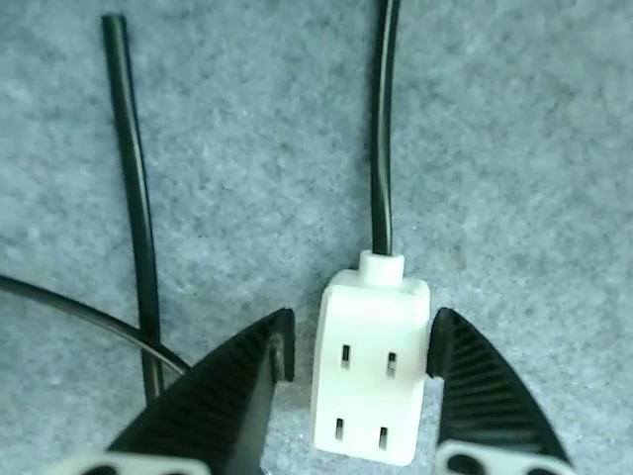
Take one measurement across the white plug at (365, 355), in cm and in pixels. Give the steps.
True size ≈ 2.9 cm
Edges: (316, 350), (426, 363)
Size in the image = sqrt((426 - 316)^2 + (363 - 350)^2) = 111 px
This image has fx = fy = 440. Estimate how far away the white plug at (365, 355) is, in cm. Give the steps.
Distance from the camera = focal length * true size / size in the image = 440 * 2.9 / 111 = 11.5 cm
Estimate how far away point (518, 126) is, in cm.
12.0
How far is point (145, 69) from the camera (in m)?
0.107
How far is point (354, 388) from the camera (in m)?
0.118
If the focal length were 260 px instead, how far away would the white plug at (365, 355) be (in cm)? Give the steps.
Distance from the camera = focal length * true size / size in the image = 260 * 2.9 / 111 = 6.8 cm
